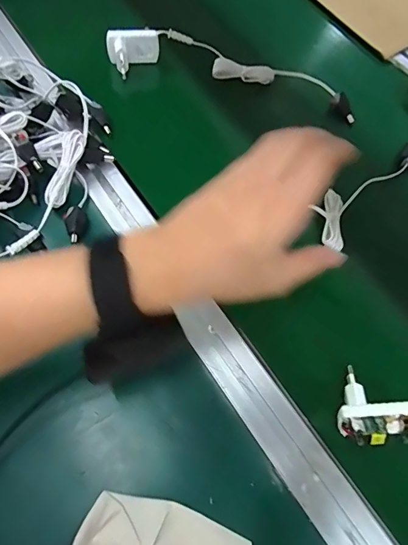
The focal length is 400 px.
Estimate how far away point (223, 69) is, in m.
0.454
